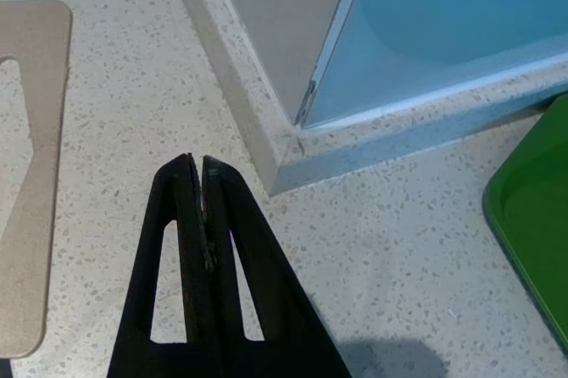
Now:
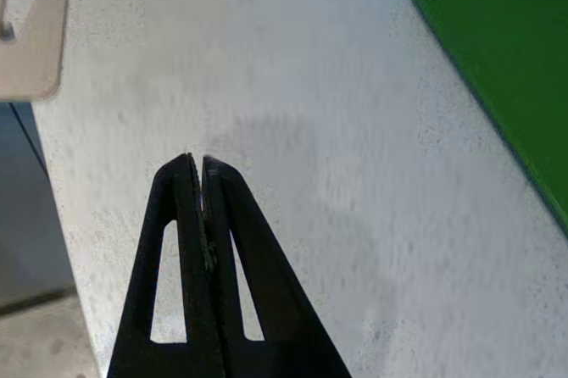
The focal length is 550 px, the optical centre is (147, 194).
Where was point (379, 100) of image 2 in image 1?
[447, 366]
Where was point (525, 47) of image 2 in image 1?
out of view
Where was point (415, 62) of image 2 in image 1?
[490, 306]
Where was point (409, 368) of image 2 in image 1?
out of view
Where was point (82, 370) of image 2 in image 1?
out of view
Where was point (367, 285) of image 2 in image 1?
out of view
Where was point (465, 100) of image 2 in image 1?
[556, 367]
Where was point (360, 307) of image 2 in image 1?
out of view
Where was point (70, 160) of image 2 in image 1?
out of view
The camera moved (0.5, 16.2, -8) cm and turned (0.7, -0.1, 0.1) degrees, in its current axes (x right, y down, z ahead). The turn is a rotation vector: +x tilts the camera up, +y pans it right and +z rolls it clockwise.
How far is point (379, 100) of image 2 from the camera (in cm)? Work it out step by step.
In image 1: (447, 366)
Lens distortion: small
Without the rotation = (447, 366) rotated by (-0.7, 0.1, -0.1) degrees = (450, 373)
Parallax in y = 373 - 100 = 273 px
Pixels from centre = 373 - 194 = 179 px
Depth = (focal length * move down - pixels from centre * move ahead) / parallax = (550 * 16.2 - 179 * (-8)) / 273 = (8910 - (-1432)) / 273 = 10342 / 273 = 37.9 cm
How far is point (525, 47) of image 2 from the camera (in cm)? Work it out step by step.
In image 1: out of view, so can't triangulate
Estimated depth: about 38.7 cm
